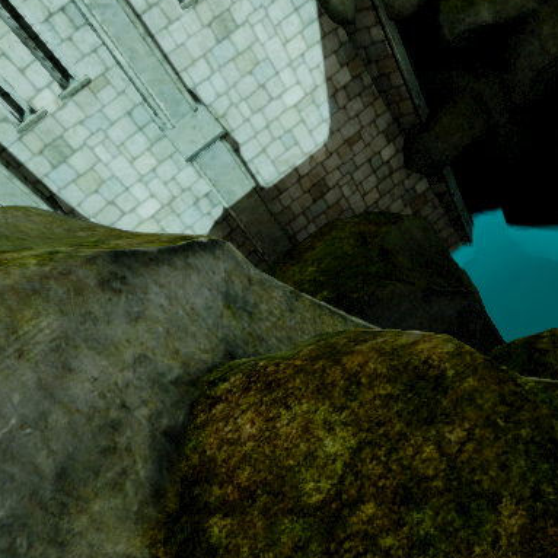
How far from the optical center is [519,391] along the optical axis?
1.55 metres

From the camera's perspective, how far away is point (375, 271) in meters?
8.06

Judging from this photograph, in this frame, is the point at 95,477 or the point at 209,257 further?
the point at 209,257

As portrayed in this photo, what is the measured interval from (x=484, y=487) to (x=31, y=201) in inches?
348

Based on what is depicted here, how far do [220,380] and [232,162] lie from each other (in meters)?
7.53

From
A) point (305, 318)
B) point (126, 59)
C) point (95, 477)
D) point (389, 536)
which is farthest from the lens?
point (126, 59)

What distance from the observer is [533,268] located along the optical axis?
538 inches

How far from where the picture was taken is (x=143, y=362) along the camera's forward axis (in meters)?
2.13

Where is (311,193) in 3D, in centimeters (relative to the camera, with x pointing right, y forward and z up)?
(78, 1084, 190)

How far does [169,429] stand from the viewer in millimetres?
2000

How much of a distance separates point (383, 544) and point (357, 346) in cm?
88

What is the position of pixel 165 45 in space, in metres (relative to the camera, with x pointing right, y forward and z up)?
(-1.91, 8.81, 3.98)

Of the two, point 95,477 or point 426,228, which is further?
point 426,228

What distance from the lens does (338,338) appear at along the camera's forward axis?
2265mm

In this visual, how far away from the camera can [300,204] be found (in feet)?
35.6

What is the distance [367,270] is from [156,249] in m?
5.89

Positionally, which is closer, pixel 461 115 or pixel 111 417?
pixel 111 417

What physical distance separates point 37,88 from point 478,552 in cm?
926

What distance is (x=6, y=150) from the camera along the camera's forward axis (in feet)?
28.1

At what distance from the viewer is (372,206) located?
1153 cm

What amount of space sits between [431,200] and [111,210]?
7675 millimetres

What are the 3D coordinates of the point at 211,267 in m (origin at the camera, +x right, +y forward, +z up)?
(-0.40, 2.99, 0.06)

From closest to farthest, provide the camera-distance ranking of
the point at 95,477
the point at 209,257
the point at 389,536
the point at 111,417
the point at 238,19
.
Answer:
1. the point at 389,536
2. the point at 95,477
3. the point at 111,417
4. the point at 209,257
5. the point at 238,19
